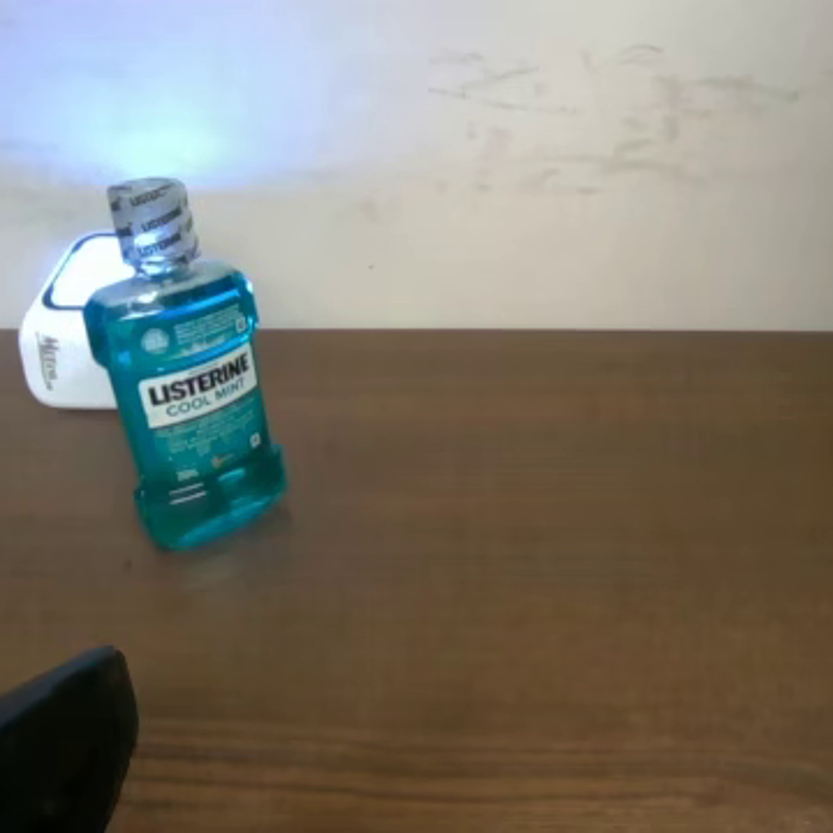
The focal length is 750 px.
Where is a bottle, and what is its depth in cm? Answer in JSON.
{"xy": [170, 320], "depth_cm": 33.0}
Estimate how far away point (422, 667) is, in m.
0.319
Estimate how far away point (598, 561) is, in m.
0.383
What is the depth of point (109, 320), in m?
0.326
